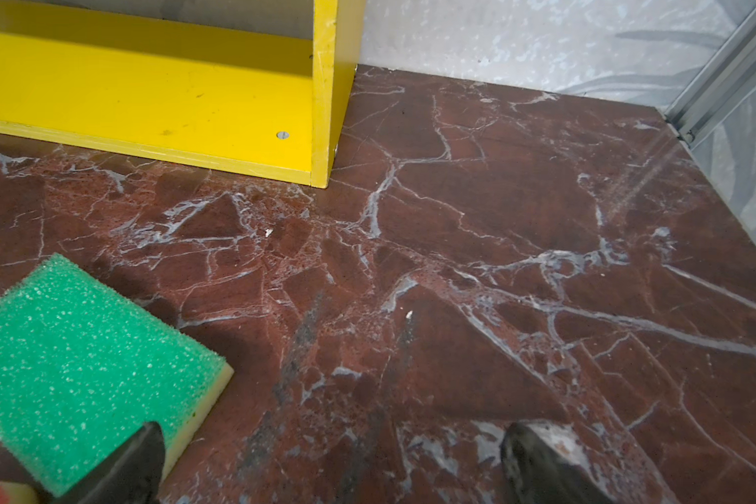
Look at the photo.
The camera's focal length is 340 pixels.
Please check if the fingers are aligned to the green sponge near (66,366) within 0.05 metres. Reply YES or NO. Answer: NO
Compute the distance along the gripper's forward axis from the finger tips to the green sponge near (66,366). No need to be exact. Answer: 5 centimetres
